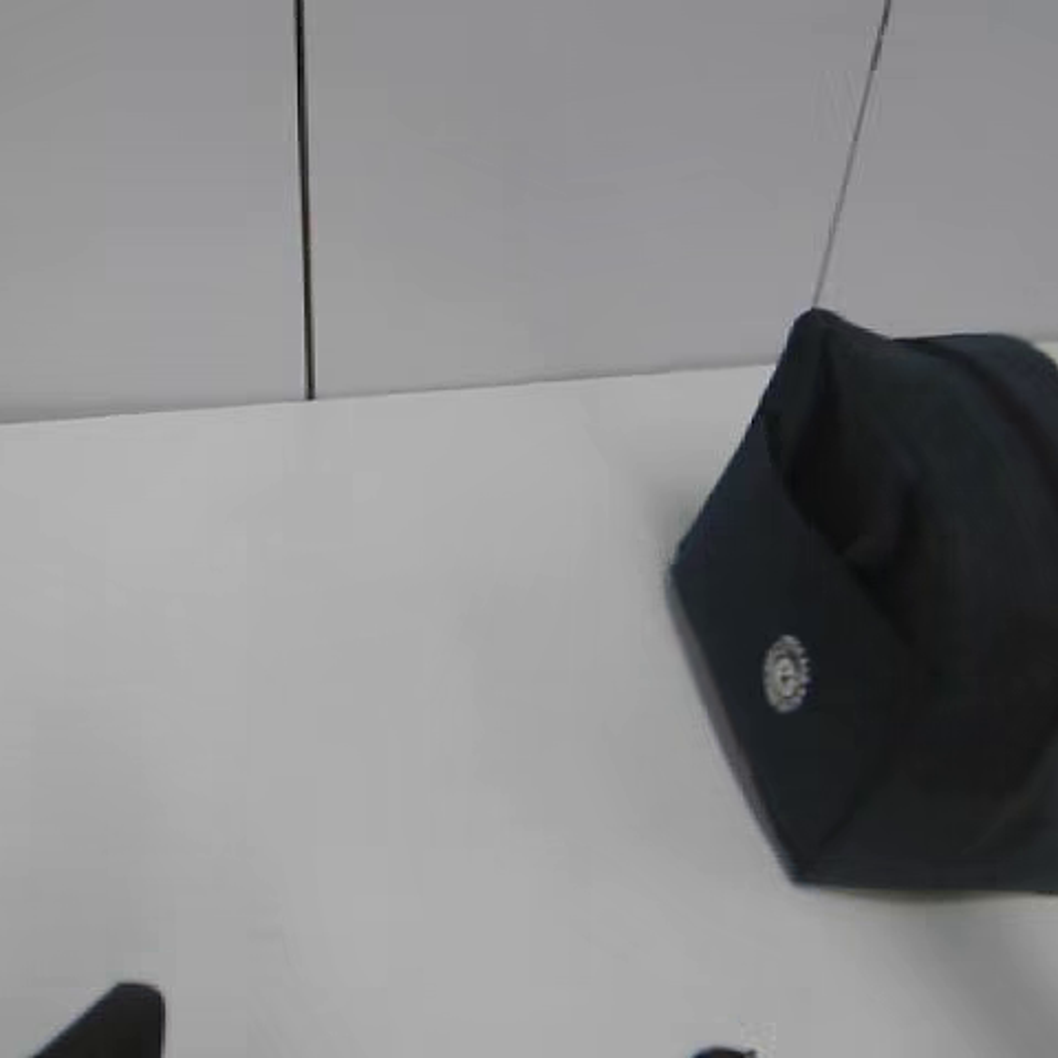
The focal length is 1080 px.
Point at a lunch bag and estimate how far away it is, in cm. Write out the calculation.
Pixel: (893, 618)
Edges: (880, 336), (880, 891)
Span in pixels = 891 - 336 = 555 px
Physical span ≈ 23.9 cm
Depth = focal length · physical span / span in pixels = 1080 · 23.9 / 555 = 46.5 cm
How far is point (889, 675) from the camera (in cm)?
42.1
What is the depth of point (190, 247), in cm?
71.8
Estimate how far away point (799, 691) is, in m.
0.477
